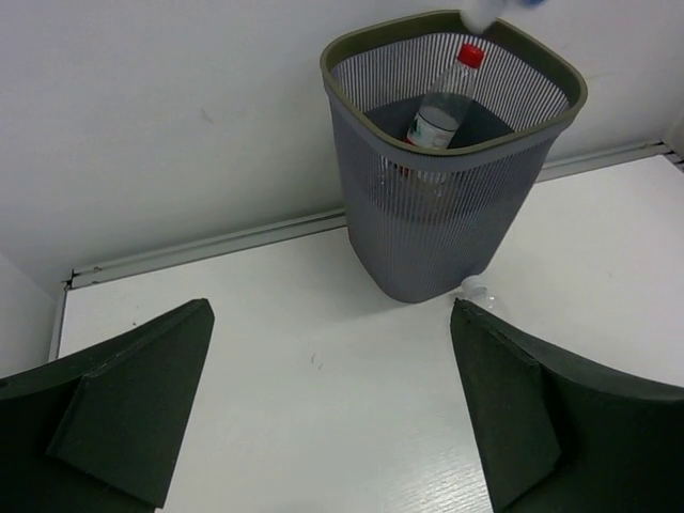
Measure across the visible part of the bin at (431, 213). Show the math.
True span ~ 25.3 cm
Edges: (339, 171), (558, 135)
Span in pixels = sqrt((558 - 339)**2 + (171 - 135)**2) = 222 px
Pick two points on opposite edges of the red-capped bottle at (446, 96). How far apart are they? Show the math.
True span ~ 6.0 cm
Edges: (431, 89), (468, 107)
Span in pixels = sqrt((468 - 431)**2 + (107 - 89)**2) = 41 px
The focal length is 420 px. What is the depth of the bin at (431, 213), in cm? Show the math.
Distance = focal length * true span / span in pixels = 420 * 25.3 / 222 = 47.9 cm
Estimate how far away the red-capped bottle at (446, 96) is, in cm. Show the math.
Distance = focal length * true span / span in pixels = 420 * 6.0 / 41 = 61.5 cm
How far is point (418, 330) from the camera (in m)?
0.599
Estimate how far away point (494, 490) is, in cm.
10.7
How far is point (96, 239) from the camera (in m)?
0.698
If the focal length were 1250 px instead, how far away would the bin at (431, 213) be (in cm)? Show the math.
Distance = focal length * true span / span in pixels = 1250 * 25.3 / 222 = 142.5 cm
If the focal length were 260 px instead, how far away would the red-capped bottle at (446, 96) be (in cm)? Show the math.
Distance = focal length * true span / span in pixels = 260 * 6.0 / 41 = 38.0 cm
